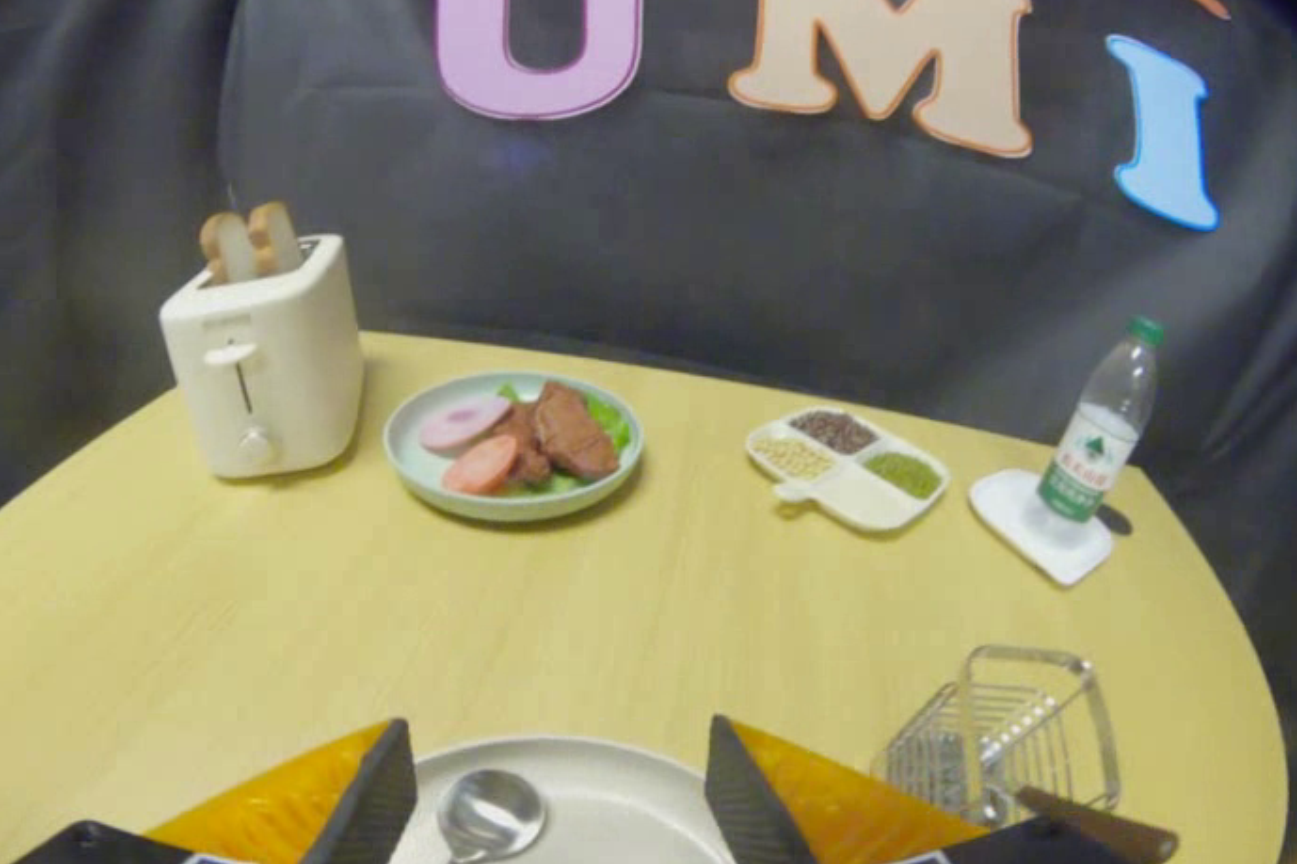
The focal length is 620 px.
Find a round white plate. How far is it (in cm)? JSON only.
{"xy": [531, 509], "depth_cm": 40.9}
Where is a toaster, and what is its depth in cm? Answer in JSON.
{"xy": [262, 336], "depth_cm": 38.3}
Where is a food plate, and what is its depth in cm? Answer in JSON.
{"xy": [823, 477], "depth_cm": 47.0}
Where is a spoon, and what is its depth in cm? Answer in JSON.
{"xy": [488, 816], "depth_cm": 22.9}
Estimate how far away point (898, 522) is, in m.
0.421
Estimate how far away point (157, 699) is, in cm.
28.1
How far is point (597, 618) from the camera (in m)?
0.359
